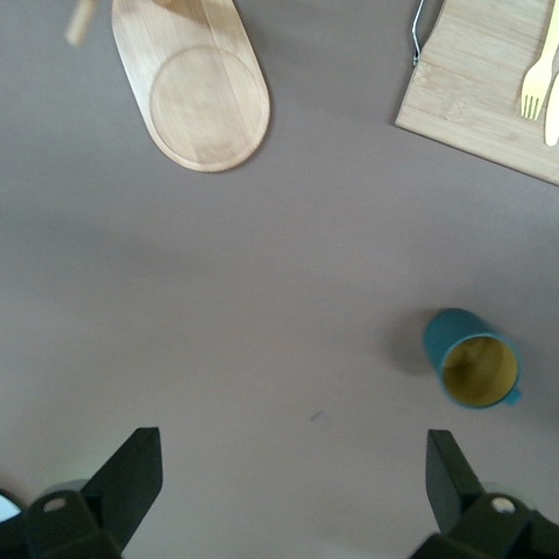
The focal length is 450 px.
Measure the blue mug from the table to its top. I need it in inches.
4 inches.
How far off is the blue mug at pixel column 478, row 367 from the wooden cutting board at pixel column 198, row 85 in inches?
17 inches.
